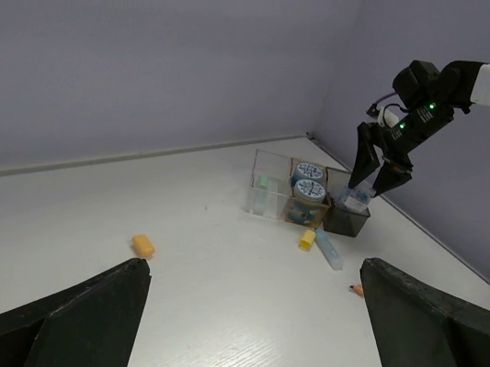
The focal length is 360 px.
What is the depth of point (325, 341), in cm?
53.6
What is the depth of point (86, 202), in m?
0.620
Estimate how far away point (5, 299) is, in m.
0.451
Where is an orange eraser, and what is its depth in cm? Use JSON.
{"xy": [143, 248], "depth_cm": 55.9}
